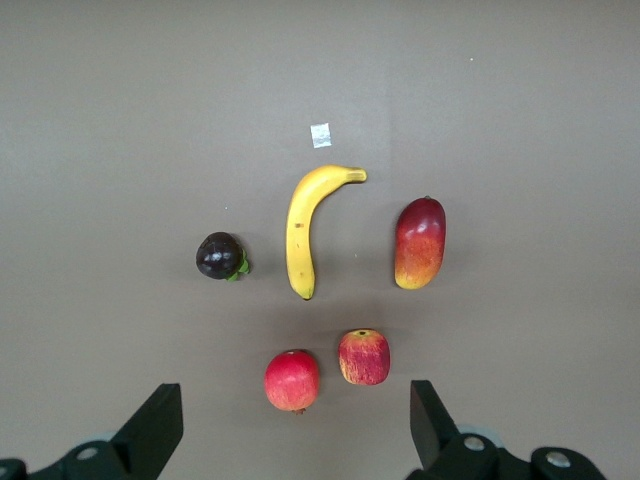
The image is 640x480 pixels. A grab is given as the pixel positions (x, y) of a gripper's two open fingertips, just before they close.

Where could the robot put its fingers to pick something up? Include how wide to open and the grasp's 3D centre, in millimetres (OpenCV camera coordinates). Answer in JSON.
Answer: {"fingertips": [[387, 244], [450, 242]], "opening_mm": 82, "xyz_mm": [125, -1, 506]}

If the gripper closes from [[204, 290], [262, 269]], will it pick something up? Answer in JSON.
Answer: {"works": false, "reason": "slips"}

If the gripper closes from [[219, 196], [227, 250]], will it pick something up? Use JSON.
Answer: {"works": false, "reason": "finger_hits_object"}

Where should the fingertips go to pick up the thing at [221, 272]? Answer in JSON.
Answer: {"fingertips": [[203, 230], [241, 282]]}

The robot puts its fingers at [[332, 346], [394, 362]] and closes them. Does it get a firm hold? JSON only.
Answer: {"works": true}

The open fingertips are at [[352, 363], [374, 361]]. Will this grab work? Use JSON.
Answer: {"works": false, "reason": "too_narrow"}

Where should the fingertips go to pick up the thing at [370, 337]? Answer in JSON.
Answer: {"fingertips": [[331, 354], [397, 354]]}

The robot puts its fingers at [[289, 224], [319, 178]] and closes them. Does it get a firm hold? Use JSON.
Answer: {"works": false, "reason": "too_narrow"}

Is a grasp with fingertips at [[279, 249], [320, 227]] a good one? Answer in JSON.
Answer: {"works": true}

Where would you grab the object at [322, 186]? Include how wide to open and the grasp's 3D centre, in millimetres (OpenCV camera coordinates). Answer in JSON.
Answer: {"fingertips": [[280, 213], [320, 230]], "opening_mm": 58, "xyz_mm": [-30, -30, 526]}

